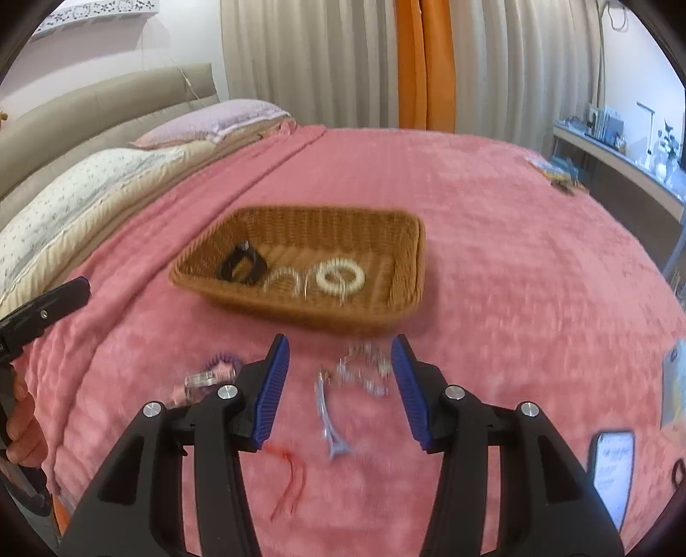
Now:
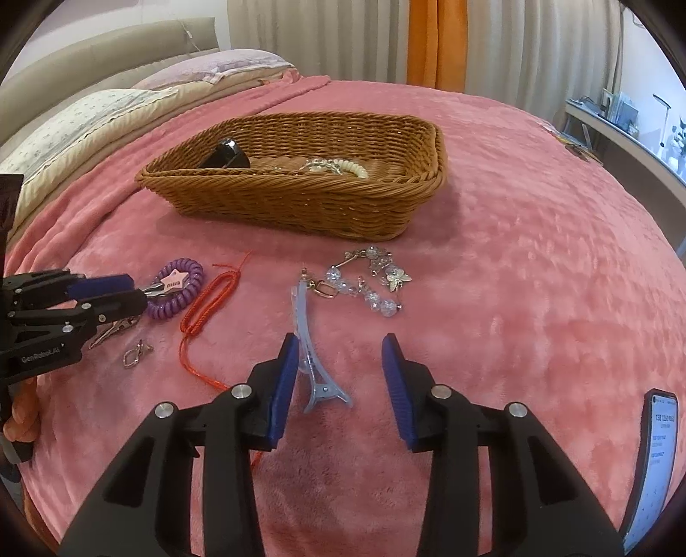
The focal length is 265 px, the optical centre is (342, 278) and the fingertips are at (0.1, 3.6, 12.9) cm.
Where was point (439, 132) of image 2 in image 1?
[421, 227]
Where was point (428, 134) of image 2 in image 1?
[413, 232]
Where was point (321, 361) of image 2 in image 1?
[335, 429]
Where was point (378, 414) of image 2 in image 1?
[373, 462]
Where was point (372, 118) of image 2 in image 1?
[366, 213]
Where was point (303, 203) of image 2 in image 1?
[316, 317]
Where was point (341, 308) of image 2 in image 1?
[347, 392]
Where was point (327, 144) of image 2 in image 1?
[329, 234]
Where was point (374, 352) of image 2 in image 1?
[370, 423]
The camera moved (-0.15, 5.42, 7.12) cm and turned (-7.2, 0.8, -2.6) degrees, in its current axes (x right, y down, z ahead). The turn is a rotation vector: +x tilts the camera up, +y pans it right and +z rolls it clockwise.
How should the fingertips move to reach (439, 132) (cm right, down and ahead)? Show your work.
In image 1: (421, 227)
Lens distortion: too large to triangulate
Depth: about 21.4 cm
Right of the camera: about 9.3 cm
Down from the camera: about -14.1 cm
From the fingertips = (right, down, depth) - fingertips = (9.3, -14.1, 21.4) - (0.1, 3.6, 12.9) = (9.2, -17.7, 8.5) cm
Between the fingers? no
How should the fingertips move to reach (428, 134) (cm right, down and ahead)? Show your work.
In image 1: (413, 232)
Lens distortion: too large to triangulate
Depth: about 22.8 cm
Right of the camera: about 8.6 cm
Down from the camera: about -14.5 cm
From the fingertips = (right, down, depth) - fingertips = (8.6, -14.5, 22.8) - (0.1, 3.6, 12.9) = (8.5, -18.1, 9.9) cm
Between the fingers? no
